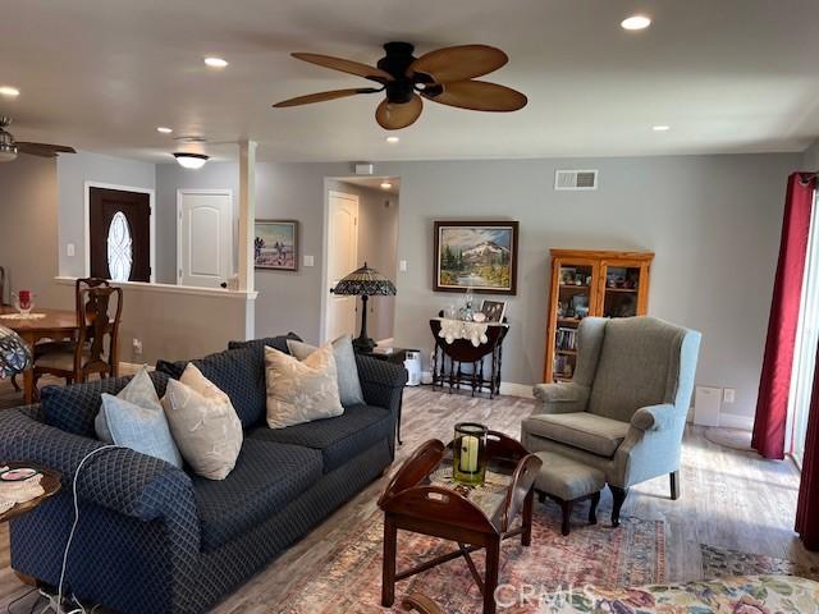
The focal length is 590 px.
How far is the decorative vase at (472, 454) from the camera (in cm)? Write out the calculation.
Edges: (470, 422), (467, 485)
Actual span ≈ 27.6 cm
Span in pixels = √((470 - 467)² + (485 - 422)²) = 63 px
Depth = focal length · actual span / span in pixels = 590 · 27.6 / 63 = 258.5 cm
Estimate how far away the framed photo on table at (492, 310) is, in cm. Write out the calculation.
Edges: (480, 310), (505, 310)
Actual span ≈ 23.8 cm
Span in pixels = 505 - 480 = 25 px
Depth = focal length · actual span / span in pixels = 590 · 23.8 / 25 = 561.7 cm
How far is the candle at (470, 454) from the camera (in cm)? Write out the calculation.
Edges: (470, 435), (468, 473)
Actual span ≈ 16.8 cm
Span in pixels = √((470 - 468)² + (473 - 435)²) = 38 px
Depth = focal length · actual span / span in pixels = 590 · 16.8 / 38 = 260.8 cm
